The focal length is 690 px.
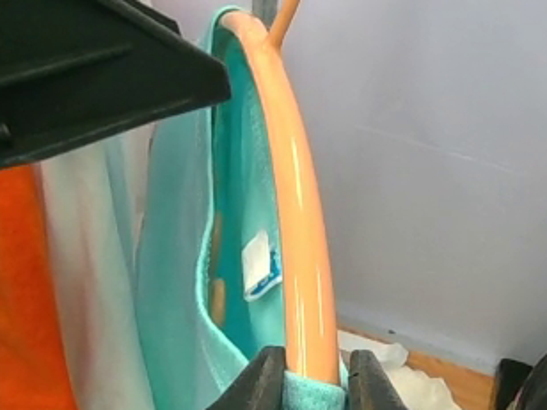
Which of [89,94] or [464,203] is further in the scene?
[464,203]

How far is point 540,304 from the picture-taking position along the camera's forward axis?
73.9 cm

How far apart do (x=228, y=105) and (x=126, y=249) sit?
0.142 m

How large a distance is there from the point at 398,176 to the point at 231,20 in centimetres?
53.1

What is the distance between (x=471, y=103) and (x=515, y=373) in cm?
31.1

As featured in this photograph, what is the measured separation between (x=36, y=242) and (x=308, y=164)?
227 mm

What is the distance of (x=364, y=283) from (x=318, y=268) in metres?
0.696

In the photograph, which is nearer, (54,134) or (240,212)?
(54,134)

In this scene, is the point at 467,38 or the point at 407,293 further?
the point at 407,293

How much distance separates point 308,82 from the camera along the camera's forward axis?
2.435 ft

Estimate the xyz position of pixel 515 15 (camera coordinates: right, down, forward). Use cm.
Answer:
(22.0, -17.2, 62.5)

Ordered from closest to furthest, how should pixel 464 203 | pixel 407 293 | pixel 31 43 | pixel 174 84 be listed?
pixel 31 43
pixel 174 84
pixel 464 203
pixel 407 293

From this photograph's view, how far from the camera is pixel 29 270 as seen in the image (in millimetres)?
352

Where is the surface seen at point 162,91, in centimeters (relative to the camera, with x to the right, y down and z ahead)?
(-3.5, -3.6, 23.1)

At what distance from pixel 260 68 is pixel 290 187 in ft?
0.167

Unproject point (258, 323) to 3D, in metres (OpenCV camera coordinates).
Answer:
(-0.004, 0.036, 0.209)

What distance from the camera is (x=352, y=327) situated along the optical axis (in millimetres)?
835

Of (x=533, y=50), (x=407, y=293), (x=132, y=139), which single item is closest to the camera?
(x=132, y=139)

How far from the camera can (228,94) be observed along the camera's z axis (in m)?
0.240

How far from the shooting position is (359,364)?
130 millimetres

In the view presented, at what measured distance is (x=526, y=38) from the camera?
0.629 m

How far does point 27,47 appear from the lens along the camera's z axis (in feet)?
0.691

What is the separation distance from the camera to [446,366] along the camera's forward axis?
30.49 inches
